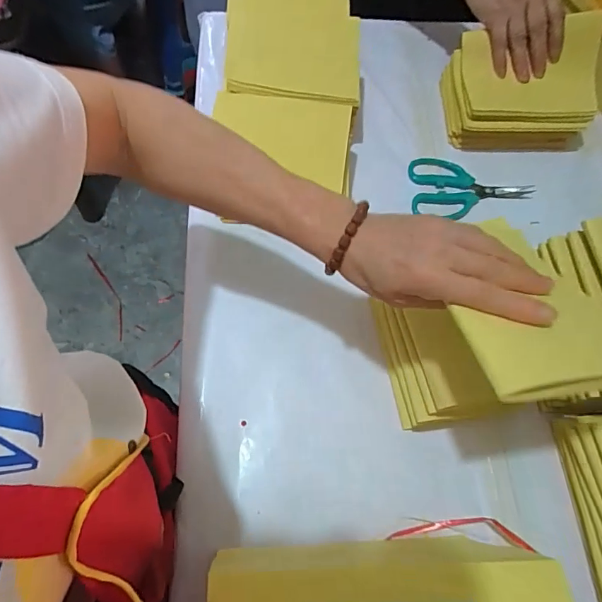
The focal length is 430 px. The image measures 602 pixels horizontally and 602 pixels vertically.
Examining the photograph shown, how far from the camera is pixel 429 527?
0.41m

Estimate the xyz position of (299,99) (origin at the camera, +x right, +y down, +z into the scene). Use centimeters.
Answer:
(-0.3, -23.8, 51.9)

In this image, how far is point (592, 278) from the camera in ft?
1.43

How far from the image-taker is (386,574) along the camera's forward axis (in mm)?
290

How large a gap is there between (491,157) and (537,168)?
61 millimetres

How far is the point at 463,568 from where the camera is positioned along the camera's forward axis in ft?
0.95

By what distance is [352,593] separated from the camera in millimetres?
280

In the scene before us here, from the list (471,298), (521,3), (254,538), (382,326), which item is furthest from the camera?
(521,3)

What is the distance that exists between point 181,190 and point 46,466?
218 millimetres

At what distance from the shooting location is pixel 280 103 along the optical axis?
0.52 m

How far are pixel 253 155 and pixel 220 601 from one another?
30.1cm

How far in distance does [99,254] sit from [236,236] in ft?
3.66

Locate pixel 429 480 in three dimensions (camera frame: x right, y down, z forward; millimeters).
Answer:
(126, 177, 434)

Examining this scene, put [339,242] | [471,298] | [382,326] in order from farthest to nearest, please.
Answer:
[382,326] > [339,242] > [471,298]

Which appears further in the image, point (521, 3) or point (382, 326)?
point (521, 3)

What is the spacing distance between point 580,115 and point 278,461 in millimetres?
566

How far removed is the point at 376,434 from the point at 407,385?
0.06 metres

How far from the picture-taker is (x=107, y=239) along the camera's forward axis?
4.892 feet

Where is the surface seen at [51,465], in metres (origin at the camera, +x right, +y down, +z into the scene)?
(-0.098, 0.065, 0.164)

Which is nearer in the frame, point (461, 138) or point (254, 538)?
point (254, 538)

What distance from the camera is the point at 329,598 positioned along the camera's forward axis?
0.28 m

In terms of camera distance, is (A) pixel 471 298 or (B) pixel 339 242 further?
(B) pixel 339 242

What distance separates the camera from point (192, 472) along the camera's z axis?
41.4cm
